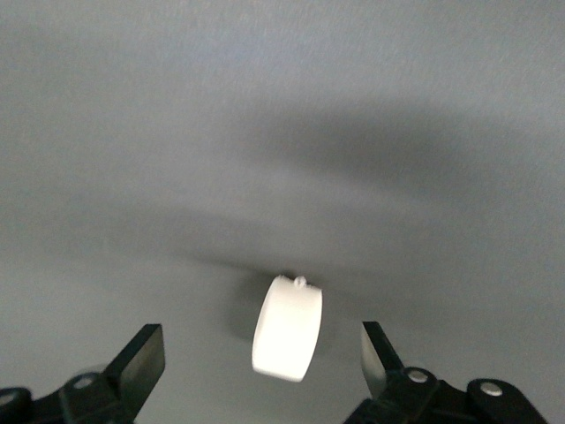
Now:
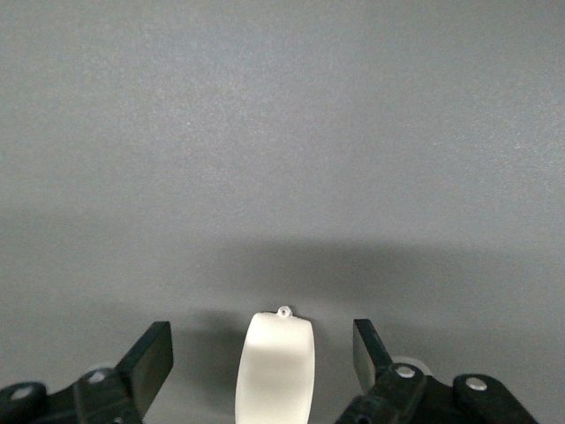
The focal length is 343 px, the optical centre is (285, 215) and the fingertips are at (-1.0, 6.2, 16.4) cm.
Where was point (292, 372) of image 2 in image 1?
[300, 351]
